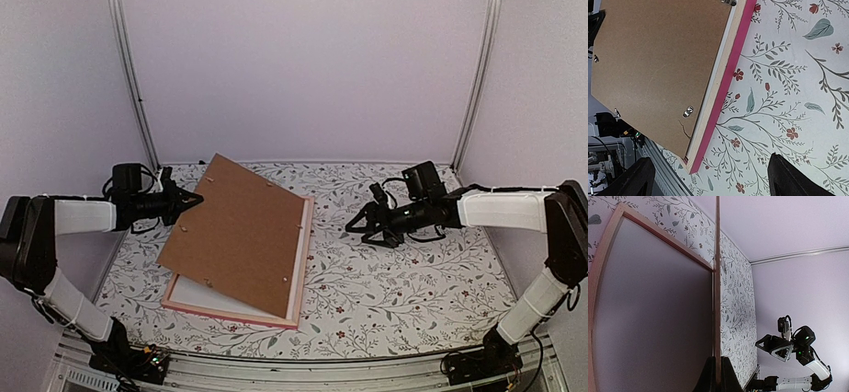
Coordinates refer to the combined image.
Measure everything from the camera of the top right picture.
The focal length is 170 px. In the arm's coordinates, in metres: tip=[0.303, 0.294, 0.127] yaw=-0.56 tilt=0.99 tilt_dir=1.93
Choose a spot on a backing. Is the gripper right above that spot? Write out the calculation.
Backing: pixel (666, 32)
Spot straight below the gripper: (794, 129)
Error right in the image ≈ -0.164 m
Error up in the image ≈ 0.141 m
Image right, in the arm's axes = (cos(yaw), sin(yaw)) = (cos(-0.56), sin(-0.56)) = (0.847, -0.531)
Image up, in the arm's axes = (-sin(yaw), cos(yaw)) = (0.531, 0.847)
Move = error right × image right + error up × image up = -0.164 × (0.847, -0.531) + 0.141 × (0.531, 0.847) = (-0.064, 0.207) m
New position = tip + move = (0.303, 0.294) + (-0.064, 0.207) = (0.239, 0.501) m
Distance to move = √((-0.064)² + 0.207²) = 0.217 m
Lined up (within 0.02 m)? 0.217 ≥ 0.02, so no
